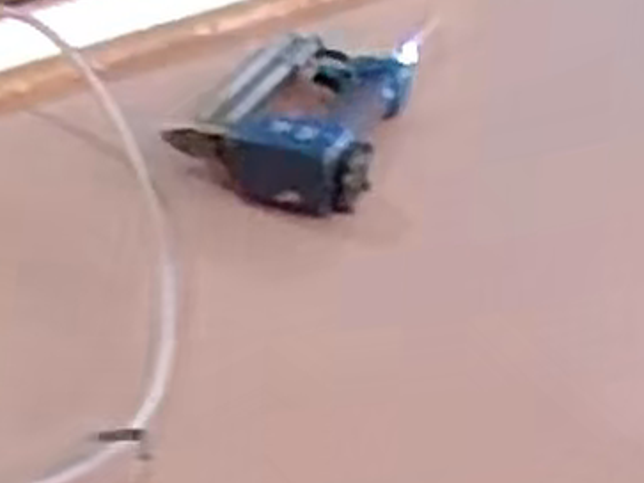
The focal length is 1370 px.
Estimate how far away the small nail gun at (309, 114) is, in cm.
115.1
